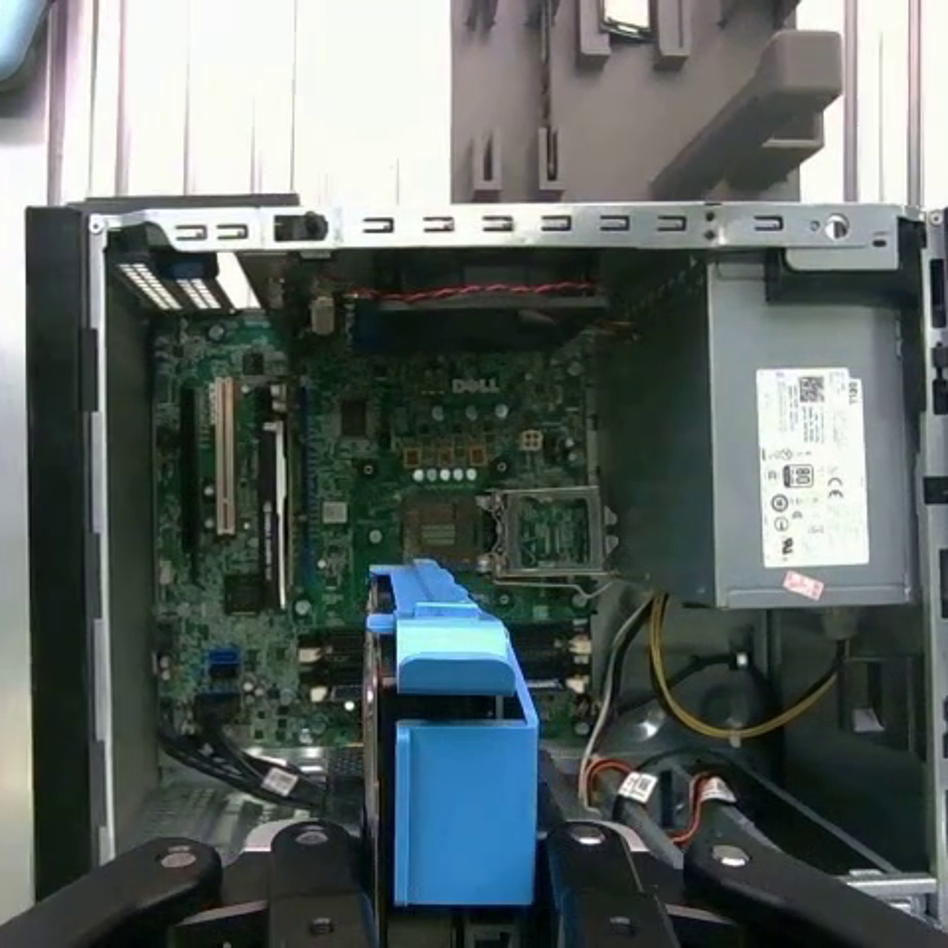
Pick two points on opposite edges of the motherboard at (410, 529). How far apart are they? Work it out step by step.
Physical span ≈ 24.4 cm
Opposite edges: (157, 529), (601, 529)
Span in pixels = 601 − 157 = 444 px
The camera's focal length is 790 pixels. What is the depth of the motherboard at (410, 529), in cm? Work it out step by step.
Distance = focal length × physical span ÷ span in pixels = 790 × 24.4 ÷ 444 = 43.4 cm
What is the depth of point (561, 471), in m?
0.45
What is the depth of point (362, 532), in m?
0.44
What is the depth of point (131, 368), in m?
0.40
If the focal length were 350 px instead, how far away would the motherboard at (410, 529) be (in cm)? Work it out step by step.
Distance = focal length × physical span ÷ span in pixels = 350 × 24.4 ÷ 444 = 19.2 cm
